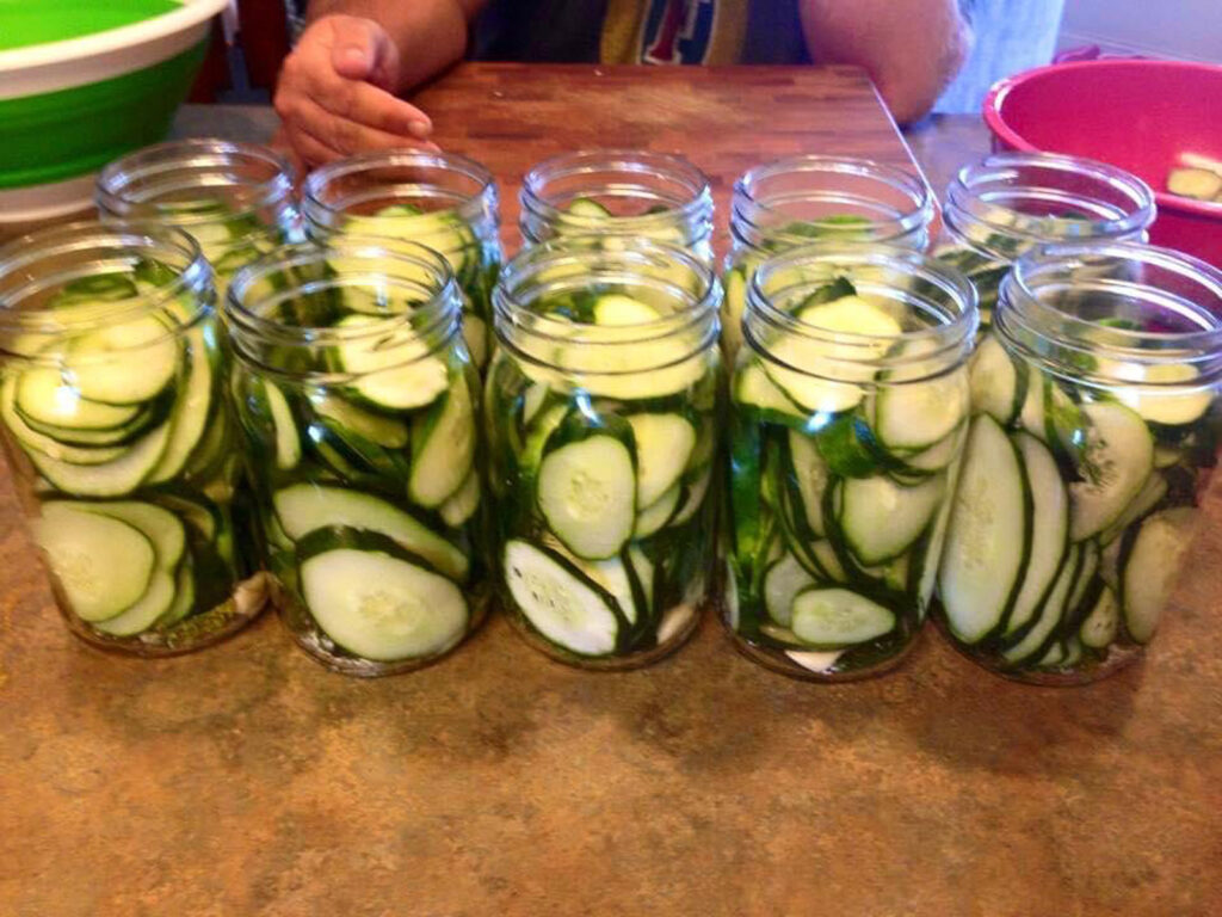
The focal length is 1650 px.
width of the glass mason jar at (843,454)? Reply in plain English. The width of the glass mason jar at (843,454) is 8.7 cm.
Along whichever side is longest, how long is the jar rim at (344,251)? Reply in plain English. Taking its longest dimension, the jar rim at (344,251) measures about 8.8 cm.
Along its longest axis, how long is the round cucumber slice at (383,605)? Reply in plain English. The overall length of the round cucumber slice at (383,605) works out to 6.9 cm.
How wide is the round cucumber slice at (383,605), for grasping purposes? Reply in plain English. The width of the round cucumber slice at (383,605) is 4.2 cm.
